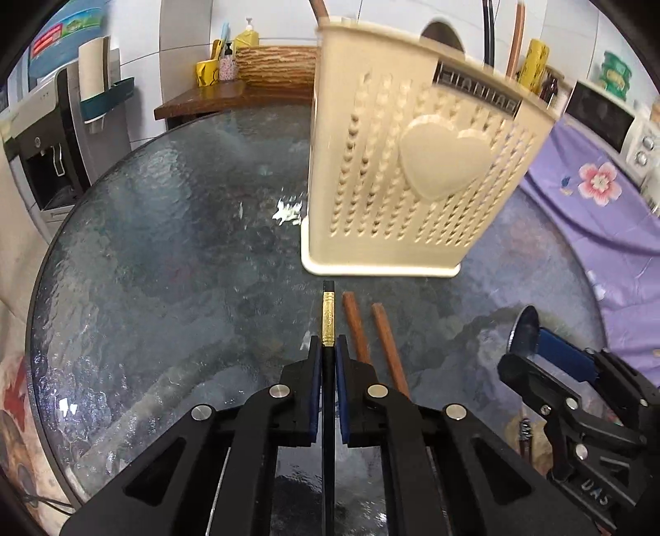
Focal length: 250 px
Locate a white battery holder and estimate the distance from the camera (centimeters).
I don't see a white battery holder.
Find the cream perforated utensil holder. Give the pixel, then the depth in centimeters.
(417, 174), 11.6 cm
